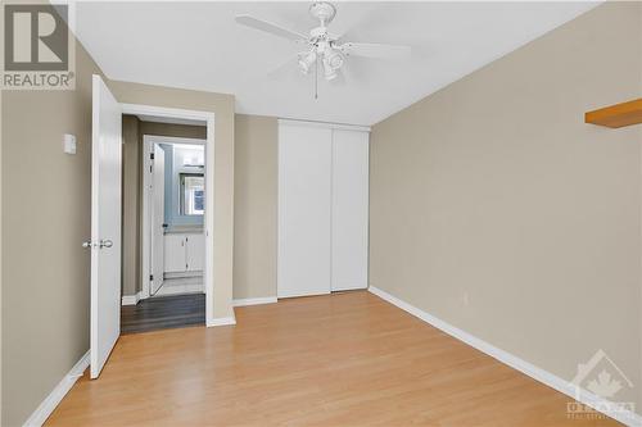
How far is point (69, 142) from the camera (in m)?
2.125
